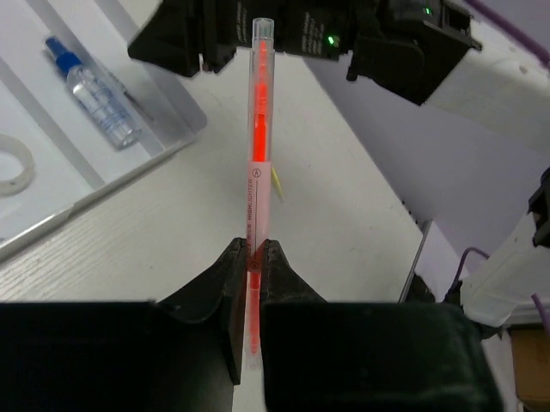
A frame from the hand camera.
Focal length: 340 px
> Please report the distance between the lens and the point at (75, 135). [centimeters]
35.2 centimeters
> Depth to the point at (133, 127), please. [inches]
14.7 inches
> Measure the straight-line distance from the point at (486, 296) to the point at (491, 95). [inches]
11.7 inches
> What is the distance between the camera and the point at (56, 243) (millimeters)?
313 millimeters
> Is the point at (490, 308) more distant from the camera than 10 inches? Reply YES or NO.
YES
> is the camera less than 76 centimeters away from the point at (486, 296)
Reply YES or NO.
YES
